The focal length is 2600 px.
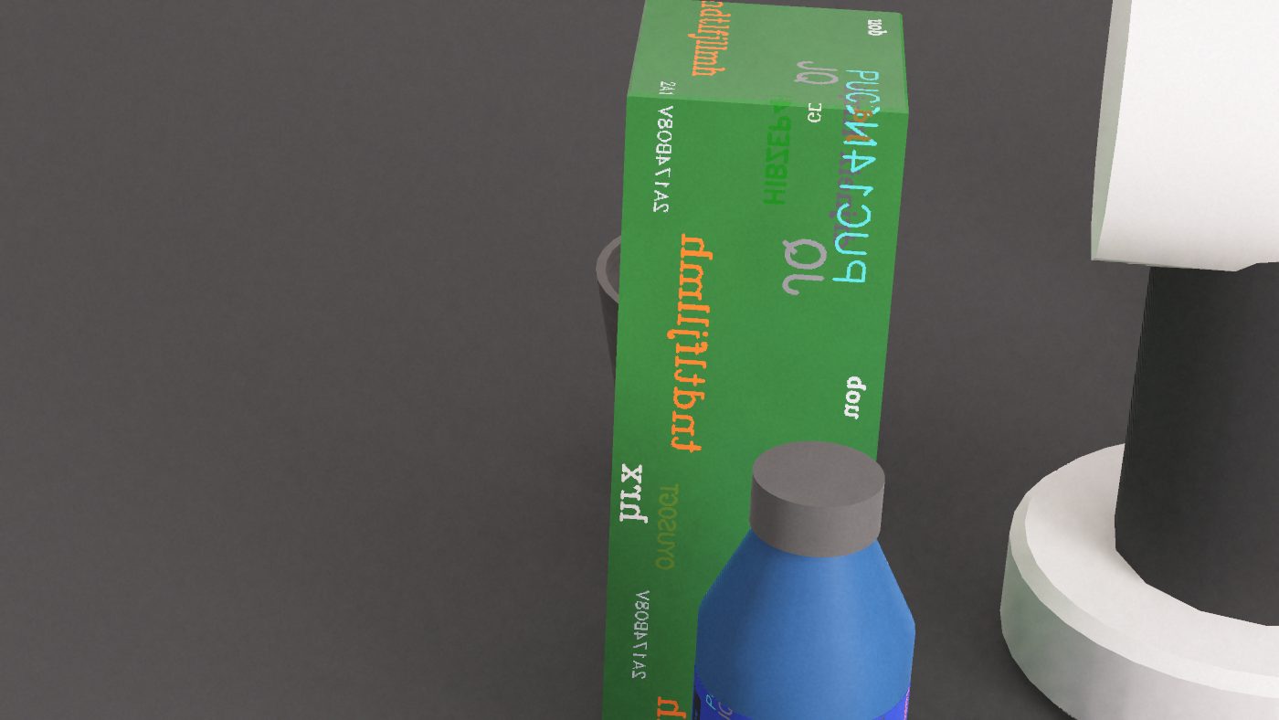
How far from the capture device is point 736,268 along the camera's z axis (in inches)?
25.13

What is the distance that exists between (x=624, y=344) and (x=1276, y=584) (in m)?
0.20

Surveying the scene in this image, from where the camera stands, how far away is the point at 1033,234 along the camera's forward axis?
1.03 meters

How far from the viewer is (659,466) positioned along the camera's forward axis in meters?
0.67

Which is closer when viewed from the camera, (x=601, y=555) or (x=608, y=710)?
(x=608, y=710)

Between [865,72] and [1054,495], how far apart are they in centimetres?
18.8

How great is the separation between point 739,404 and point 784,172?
0.06m

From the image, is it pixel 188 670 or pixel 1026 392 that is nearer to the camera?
pixel 188 670

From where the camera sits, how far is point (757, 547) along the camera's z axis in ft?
1.94

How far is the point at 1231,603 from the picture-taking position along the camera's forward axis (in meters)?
0.71

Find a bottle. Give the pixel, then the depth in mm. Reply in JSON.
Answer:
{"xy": [807, 599], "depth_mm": 583}

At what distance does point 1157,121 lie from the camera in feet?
2.10

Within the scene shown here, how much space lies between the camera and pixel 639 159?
2.057 feet

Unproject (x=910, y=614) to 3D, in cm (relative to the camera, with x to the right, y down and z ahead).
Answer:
(6.3, 5.9, 60.5)

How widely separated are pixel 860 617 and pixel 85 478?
332 millimetres

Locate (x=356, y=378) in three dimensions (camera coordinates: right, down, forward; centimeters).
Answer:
(-9.7, 0.6, 89.6)

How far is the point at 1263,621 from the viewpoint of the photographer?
714mm

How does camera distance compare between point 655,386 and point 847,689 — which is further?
point 655,386
